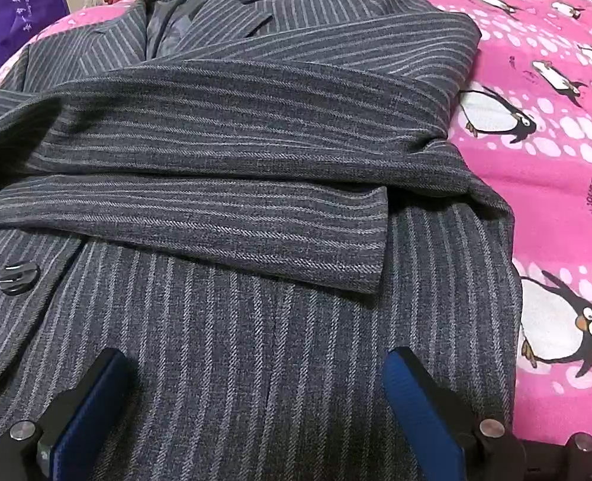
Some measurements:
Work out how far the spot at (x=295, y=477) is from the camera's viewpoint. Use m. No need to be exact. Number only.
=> 0.09
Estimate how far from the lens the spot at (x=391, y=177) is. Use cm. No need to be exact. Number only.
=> 14
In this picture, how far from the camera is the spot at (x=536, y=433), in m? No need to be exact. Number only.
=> 0.09
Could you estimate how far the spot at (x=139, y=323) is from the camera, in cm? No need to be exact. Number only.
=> 12
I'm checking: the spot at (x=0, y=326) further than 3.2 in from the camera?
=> yep
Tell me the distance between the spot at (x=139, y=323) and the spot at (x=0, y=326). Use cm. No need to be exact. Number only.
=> 7
